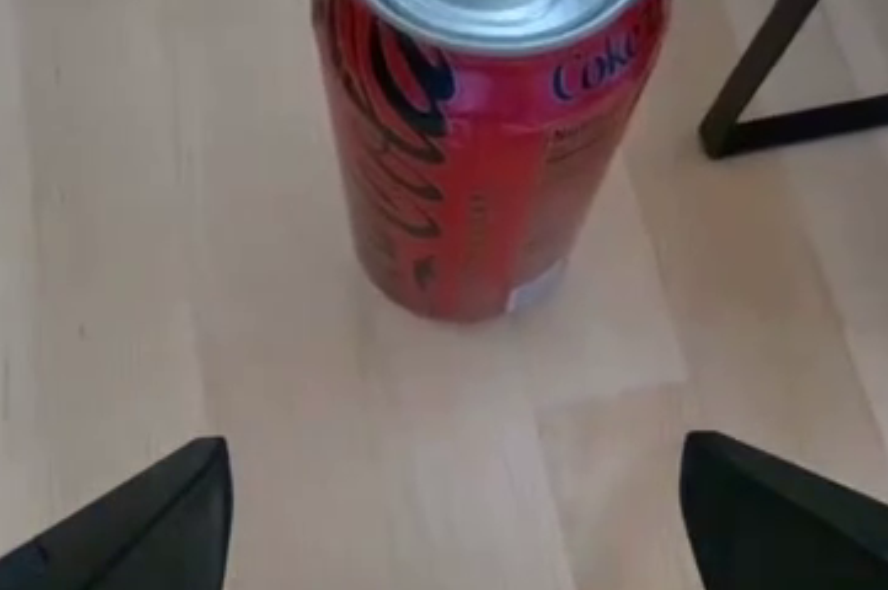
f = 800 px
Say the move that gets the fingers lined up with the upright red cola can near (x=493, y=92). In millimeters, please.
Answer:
9 millimetres to the right, then 50 millimetres up.
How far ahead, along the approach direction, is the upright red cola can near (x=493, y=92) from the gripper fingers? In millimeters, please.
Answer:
~42 millimetres.
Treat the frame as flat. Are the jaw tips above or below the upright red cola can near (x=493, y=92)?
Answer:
Below.
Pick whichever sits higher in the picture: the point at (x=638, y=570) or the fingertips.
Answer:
The fingertips.
